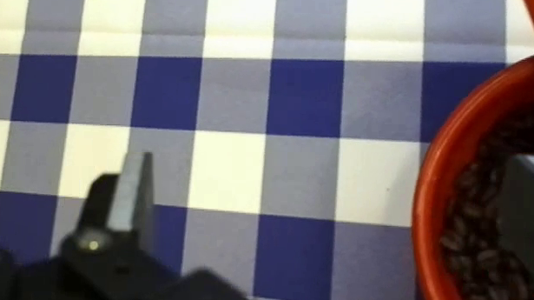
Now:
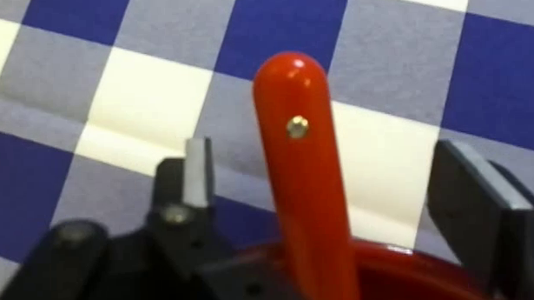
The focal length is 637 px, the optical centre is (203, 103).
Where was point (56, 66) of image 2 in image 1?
[312, 8]
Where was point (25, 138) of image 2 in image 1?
[306, 59]
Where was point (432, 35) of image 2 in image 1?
out of view
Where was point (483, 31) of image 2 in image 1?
out of view
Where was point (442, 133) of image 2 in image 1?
out of view
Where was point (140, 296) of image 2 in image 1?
on the gripper
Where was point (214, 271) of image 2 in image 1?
on the gripper
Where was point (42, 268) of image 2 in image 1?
on the gripper
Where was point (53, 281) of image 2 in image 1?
on the gripper
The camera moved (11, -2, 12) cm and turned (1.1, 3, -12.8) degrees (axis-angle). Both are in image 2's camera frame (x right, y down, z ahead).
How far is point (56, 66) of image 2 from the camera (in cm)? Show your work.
Same point in image 1: (312, 8)
Lens distortion: small
Corrected for the turn = (312, 8) rotated by (-1.1, -3, 12.8) degrees = (295, 44)
Shift in x = 295 − 56 = 239 px
Pixels from centre = 295 − 203 = 92 px
Depth = (focal length × move right − pixels from centre × move ahead) / shift = (637 × 11 − 92 × 12) / 239 = (7007 − 1104) / 239 = 5903 / 239 = 24.7 cm
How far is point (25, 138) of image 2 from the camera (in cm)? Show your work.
Same point in image 1: (306, 59)
Lens distortion: small
Corrected for the turn = (306, 59) rotated by (-1.1, -3, 12.8) degrees = (278, 91)
Shift in x = 278 − 25 = 253 px
Pixels from centre = 278 − 203 = 75 px
Depth = (focal length × move right − pixels from centre × move ahead) / shift = (637 × 11 − 75 × 12) / 253 = (7007 − 900) / 253 = 6107 / 253 = 24.1 cm
